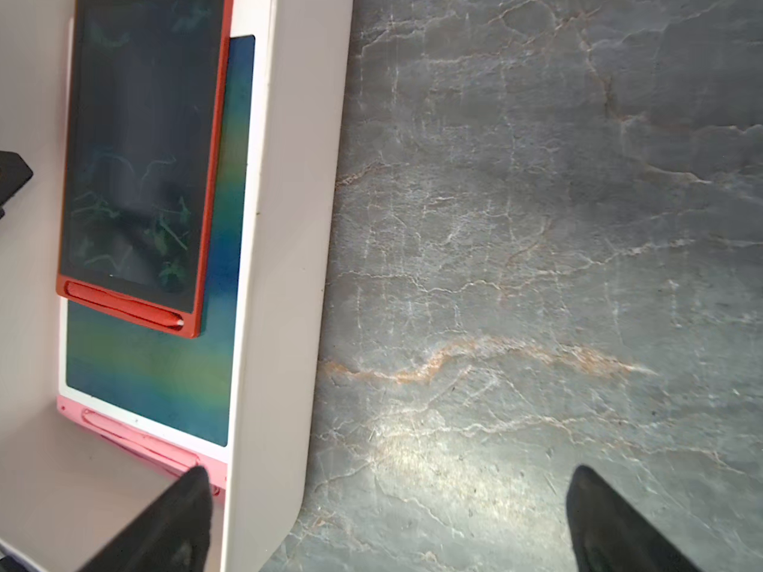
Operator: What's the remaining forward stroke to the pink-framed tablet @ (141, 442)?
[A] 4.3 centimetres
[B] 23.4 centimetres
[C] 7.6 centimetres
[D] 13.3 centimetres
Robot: [D] 13.3 centimetres
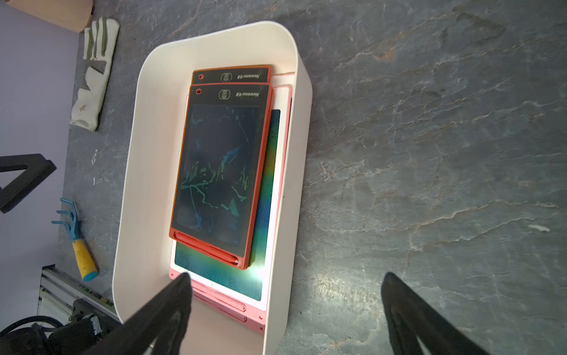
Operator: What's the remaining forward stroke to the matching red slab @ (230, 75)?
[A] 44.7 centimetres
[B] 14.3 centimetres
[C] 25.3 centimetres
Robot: [C] 25.3 centimetres
